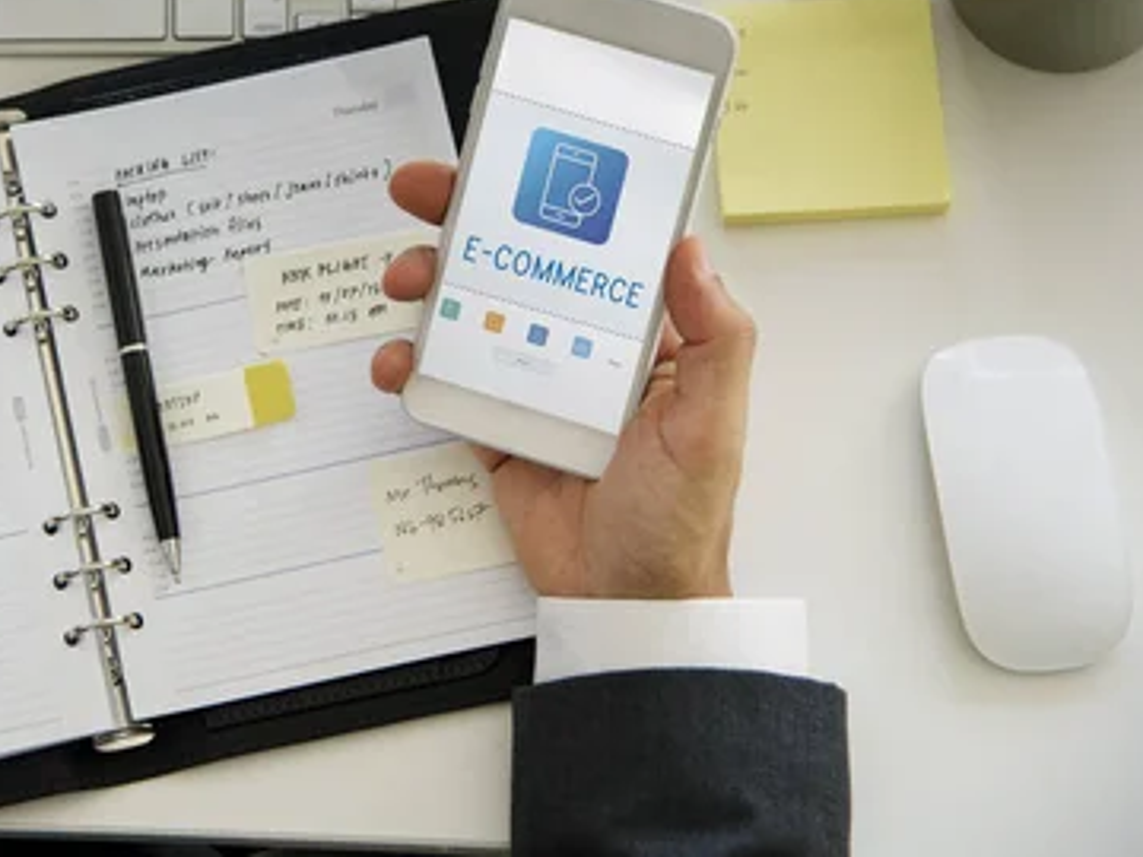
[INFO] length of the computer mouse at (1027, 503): 10.9 centimeters
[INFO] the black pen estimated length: 13.1 centimeters
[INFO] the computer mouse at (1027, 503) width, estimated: 5.6 centimeters
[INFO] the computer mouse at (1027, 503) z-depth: 93.4 centimeters
